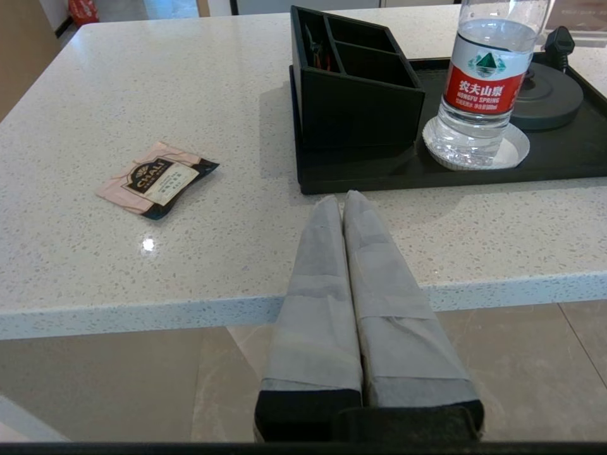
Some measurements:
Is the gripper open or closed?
Closed, or nearly so
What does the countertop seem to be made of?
It seems to be made of pale speckled stone or a stone-like material.
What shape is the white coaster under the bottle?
Round
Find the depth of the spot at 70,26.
3224 mm
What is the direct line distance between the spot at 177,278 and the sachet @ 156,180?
119 mm
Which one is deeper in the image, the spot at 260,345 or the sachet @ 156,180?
the spot at 260,345
